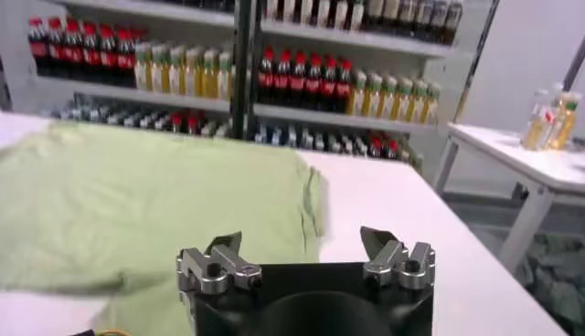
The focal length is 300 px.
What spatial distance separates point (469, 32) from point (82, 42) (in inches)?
61.39

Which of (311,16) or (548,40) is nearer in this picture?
(311,16)

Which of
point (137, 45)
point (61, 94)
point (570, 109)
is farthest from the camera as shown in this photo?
point (61, 94)

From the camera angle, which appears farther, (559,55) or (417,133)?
(559,55)

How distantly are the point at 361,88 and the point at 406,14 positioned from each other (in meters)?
0.353

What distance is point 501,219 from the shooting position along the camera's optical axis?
84.05 inches

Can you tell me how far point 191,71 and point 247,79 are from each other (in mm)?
230

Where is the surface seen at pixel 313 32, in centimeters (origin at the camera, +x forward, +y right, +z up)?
(121.4, 6.9, 56.0)

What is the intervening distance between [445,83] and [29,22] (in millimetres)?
1738

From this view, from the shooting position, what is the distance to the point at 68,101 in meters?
1.400

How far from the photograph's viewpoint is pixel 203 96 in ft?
4.241

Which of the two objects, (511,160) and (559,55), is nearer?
(511,160)

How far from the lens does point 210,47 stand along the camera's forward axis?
1.313m

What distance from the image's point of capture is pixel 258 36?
1.225 meters

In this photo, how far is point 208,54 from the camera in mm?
1252

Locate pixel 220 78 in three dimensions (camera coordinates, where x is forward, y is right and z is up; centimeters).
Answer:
(126.5, -31.5, 39.2)

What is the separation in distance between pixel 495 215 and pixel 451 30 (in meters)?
1.488

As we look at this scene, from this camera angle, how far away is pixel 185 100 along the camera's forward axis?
1.262 m

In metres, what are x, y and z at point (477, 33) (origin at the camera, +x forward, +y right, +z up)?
(1.216, 0.736, 0.561)

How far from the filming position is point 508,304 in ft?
1.060

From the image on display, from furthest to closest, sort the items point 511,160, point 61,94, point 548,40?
point 548,40
point 61,94
point 511,160

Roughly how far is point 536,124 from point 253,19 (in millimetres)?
1063

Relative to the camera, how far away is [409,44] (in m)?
1.234
